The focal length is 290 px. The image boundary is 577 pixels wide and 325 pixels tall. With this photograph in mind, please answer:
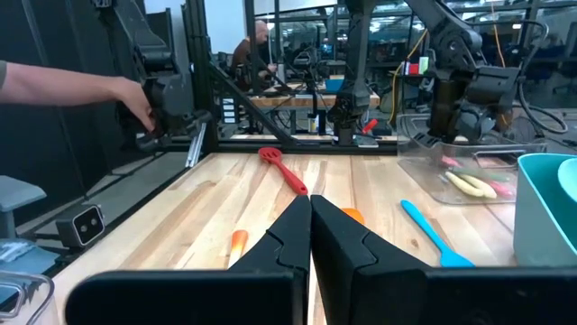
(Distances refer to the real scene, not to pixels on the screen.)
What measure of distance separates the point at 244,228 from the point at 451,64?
0.459 meters

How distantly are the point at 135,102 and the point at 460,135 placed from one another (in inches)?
25.58

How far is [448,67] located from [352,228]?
56.4 centimetres

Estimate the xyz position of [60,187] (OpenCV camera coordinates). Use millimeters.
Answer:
(-1713, 195, 2205)

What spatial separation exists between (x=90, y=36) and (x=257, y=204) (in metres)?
2.648

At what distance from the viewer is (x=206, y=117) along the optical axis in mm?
725

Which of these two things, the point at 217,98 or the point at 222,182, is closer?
the point at 222,182

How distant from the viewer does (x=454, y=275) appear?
0.035 meters

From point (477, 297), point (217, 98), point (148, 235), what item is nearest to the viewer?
point (477, 297)

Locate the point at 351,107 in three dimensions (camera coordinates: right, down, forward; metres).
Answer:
(0.154, -0.128, 0.698)

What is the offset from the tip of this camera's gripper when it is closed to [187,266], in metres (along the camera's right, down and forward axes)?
(-0.134, 0.113, 0.258)

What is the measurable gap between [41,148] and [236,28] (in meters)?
2.272

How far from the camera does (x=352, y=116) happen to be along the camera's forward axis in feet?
2.382

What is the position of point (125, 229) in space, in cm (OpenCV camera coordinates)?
(-24.8, 10.5, 45.1)

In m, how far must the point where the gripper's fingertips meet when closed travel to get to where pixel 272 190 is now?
0.462

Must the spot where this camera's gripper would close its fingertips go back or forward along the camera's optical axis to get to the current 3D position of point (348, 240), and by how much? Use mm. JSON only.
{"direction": "back", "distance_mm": 38}

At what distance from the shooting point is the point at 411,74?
11.519ft

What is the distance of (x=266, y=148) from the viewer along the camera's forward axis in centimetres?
75.2

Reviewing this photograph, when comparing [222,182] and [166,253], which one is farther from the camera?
[222,182]

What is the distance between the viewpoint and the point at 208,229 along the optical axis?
1.456ft

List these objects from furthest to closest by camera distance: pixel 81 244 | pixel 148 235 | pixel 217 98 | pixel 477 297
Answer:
pixel 217 98, pixel 148 235, pixel 81 244, pixel 477 297

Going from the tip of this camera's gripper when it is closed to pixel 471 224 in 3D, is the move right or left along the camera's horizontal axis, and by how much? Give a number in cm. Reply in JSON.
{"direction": "right", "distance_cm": 26.5}

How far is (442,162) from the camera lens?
1.763ft

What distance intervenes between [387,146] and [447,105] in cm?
20.5

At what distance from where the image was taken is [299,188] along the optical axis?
0.548 m

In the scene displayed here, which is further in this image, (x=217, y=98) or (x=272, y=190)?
(x=217, y=98)

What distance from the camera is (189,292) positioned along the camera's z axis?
0.111ft
